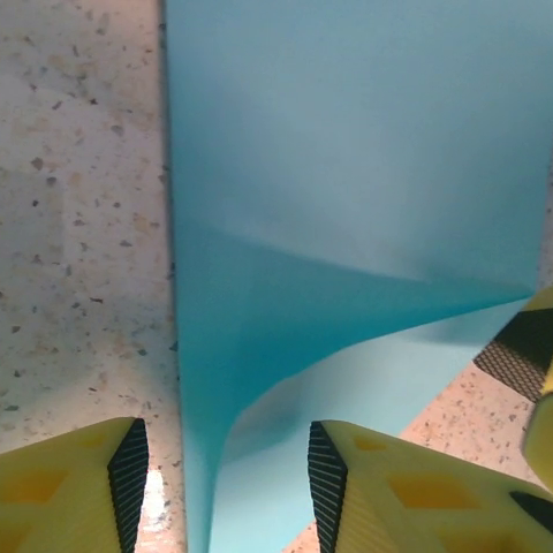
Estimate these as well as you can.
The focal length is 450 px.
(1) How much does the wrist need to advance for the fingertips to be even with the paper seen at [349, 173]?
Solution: 6.5 cm along the approach axis.
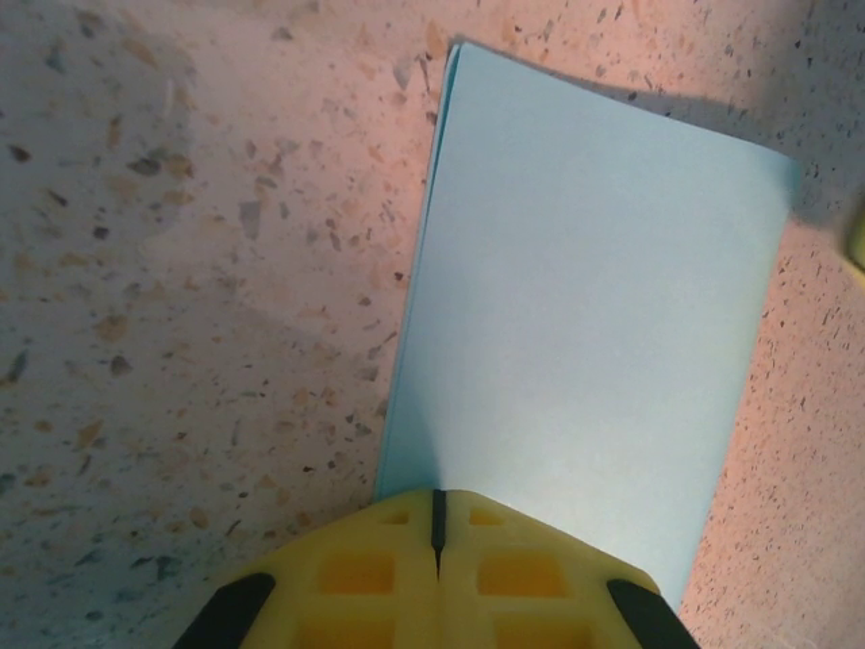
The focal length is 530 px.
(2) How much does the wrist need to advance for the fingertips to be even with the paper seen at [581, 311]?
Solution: 2.6 cm along the approach axis.
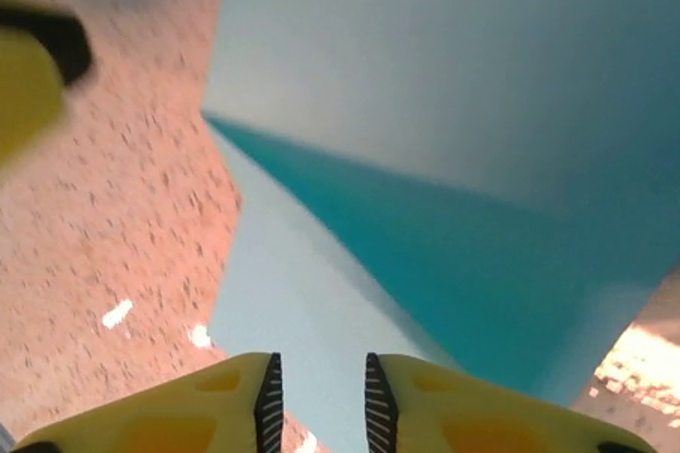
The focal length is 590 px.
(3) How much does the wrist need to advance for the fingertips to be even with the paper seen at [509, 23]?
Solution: 4.5 cm along the approach axis.
